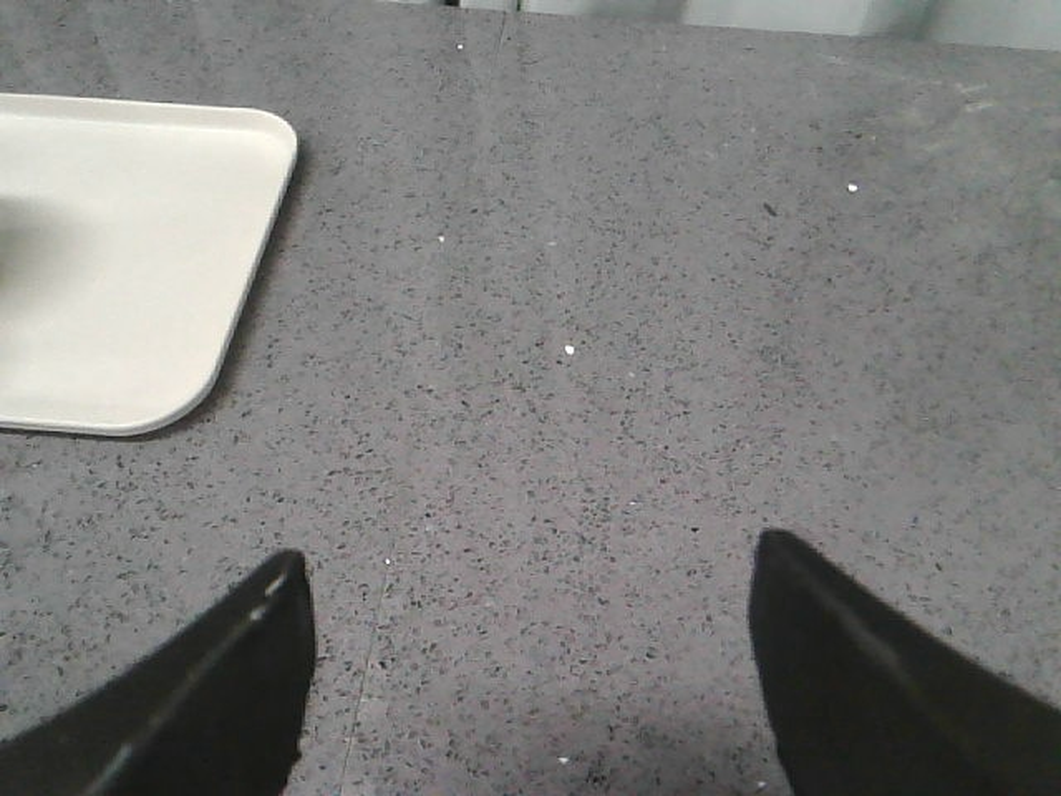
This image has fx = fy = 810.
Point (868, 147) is 0 cm above the work surface.
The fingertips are 18 cm off the work surface.
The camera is 30 cm above the work surface.
